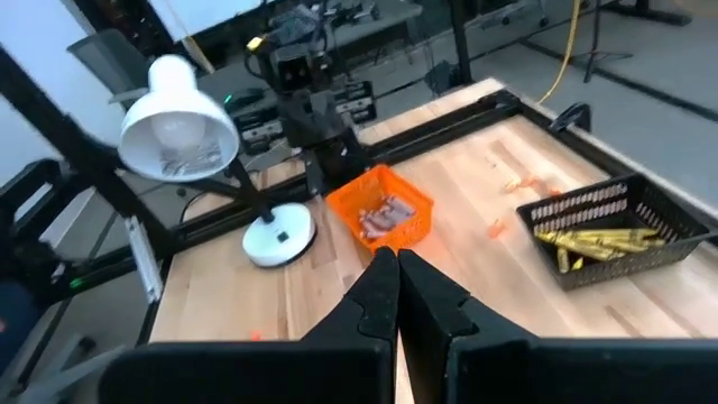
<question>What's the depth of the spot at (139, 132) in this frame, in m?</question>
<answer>0.410 m</answer>
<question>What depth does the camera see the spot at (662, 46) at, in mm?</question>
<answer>2305 mm</answer>
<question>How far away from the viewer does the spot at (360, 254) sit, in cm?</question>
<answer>55.3 cm</answer>
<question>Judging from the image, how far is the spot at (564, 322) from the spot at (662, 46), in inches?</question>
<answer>109.9 in</answer>
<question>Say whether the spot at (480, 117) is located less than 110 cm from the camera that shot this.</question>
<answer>yes</answer>
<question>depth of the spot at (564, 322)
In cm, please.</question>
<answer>38.3 cm</answer>
